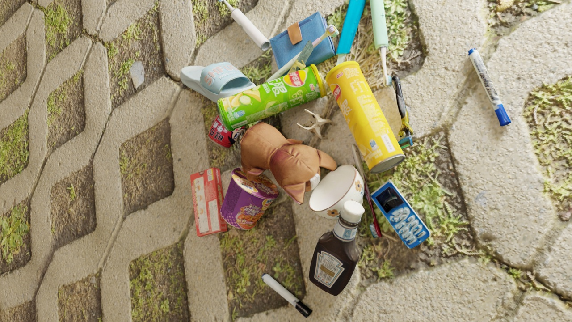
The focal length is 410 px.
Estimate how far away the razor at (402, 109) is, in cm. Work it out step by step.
Opposite edges: (396, 75), (404, 148)
Real size across the line of sight ~ 13.6 cm
Size in pixels = sqrt((404 - 396)**2 + (148 - 75)**2) = 73 px
Distance from the camera = focal length * real size / size in pixels = 410 * 13.6 / 73 = 76.4 cm
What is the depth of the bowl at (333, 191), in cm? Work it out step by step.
Opposite edges: (310, 209), (362, 178)
Real size across the line of sight ~ 11.3 cm
Size in pixels = sqrt((362 - 310)**2 + (209 - 178)**2) = 61 px
Distance from the camera = focal length * real size / size in pixels = 410 * 11.3 / 61 = 76.0 cm
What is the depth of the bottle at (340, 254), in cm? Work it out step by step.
Opposite edges: (358, 202), (322, 289)
Real size across the line of sight ~ 17.0 cm
Size in pixels = sqrt((358 - 322)**2 + (289 - 202)**2) = 94 px
Distance from the camera = focal length * real size / size in pixels = 410 * 17.0 / 94 = 74.1 cm
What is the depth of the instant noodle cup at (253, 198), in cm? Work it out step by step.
Opposite edges: (261, 174), (244, 229)
Real size across the line of sight ~ 12.2 cm
Size in pixels = sqrt((261 - 244)**2 + (229 - 174)**2) = 58 px
Distance from the camera = focal length * real size / size in pixels = 410 * 12.2 / 58 = 86.2 cm
